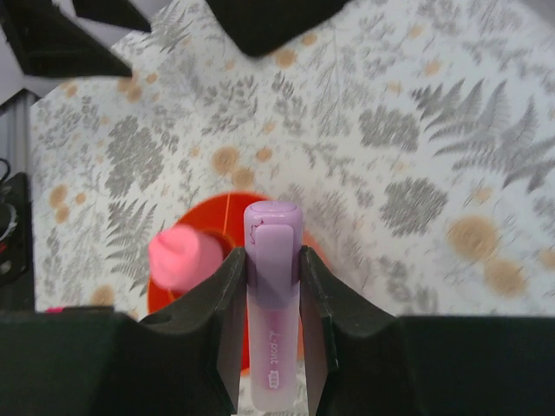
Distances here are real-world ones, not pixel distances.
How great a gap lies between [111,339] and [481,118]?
382 millimetres

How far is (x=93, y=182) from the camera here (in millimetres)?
516

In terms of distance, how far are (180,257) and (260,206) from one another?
3.84 inches

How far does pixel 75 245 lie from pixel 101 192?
84 mm

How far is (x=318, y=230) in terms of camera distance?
0.354 meters

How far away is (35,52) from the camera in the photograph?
0.277m

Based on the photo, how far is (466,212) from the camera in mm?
307

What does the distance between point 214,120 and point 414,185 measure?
275 millimetres

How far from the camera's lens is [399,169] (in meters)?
0.344

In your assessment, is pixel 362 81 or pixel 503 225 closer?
pixel 503 225

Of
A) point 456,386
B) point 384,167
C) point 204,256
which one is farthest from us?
point 384,167

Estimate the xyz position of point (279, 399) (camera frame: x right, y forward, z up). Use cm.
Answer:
(0.1, 17.1, -9.5)

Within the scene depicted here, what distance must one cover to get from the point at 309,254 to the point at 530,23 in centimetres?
38.8

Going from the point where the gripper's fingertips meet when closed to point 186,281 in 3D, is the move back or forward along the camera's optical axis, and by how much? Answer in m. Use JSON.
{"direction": "forward", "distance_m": 0.061}

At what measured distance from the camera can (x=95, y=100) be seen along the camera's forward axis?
58.9 cm

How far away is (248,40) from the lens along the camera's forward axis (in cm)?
46.1

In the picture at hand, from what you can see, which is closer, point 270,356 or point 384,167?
point 270,356

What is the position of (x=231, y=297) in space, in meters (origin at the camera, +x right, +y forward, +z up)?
(-0.012, 0.091, -0.023)

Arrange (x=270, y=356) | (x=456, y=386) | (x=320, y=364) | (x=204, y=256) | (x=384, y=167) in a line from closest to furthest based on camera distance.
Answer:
1. (x=456, y=386)
2. (x=320, y=364)
3. (x=270, y=356)
4. (x=204, y=256)
5. (x=384, y=167)

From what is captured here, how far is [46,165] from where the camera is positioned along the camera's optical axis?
0.580 metres

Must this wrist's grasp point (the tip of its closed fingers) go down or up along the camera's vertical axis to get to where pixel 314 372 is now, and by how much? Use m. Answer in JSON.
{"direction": "down", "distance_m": 0.021}

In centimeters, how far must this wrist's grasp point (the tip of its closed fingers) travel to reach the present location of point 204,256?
8.3

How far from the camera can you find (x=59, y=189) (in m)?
0.542

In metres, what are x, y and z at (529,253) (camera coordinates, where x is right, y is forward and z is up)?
(0.208, 0.279, -0.035)

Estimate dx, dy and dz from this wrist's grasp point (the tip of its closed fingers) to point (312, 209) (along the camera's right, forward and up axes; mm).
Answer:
(39, 216, 22)

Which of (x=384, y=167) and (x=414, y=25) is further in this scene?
(x=414, y=25)

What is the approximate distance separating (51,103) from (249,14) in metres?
0.429
